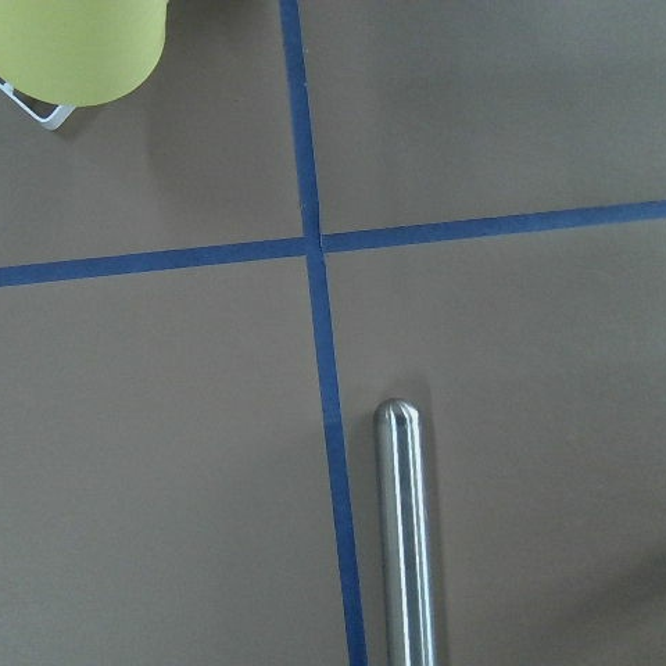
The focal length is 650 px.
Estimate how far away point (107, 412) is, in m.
0.330
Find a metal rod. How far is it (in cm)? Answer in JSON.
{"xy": [408, 541], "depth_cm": 33.0}
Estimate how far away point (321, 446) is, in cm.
33.7
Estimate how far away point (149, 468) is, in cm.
33.2
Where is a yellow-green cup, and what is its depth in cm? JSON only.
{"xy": [65, 49], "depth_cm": 22.3}
